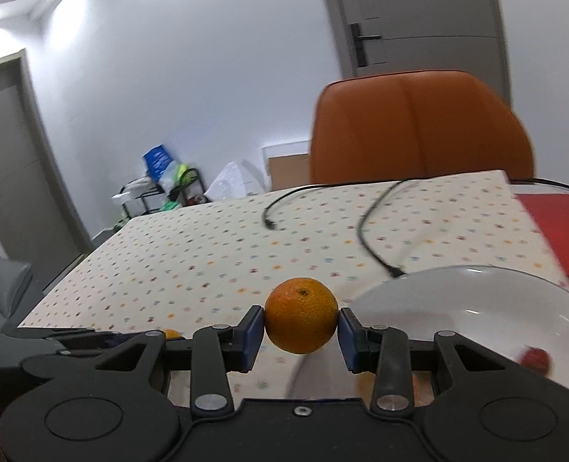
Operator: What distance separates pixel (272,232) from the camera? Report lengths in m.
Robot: Approx. 0.39 m.
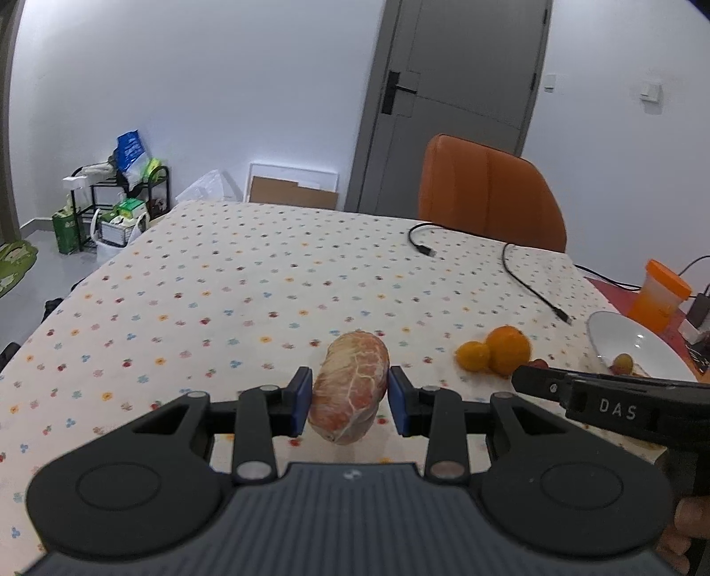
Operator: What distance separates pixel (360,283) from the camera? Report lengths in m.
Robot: Approx. 0.33 m.
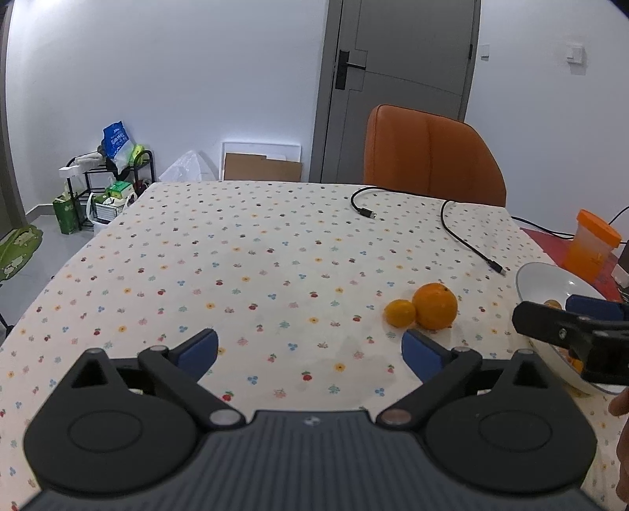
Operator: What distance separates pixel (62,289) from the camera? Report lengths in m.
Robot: Approx. 0.22 m.
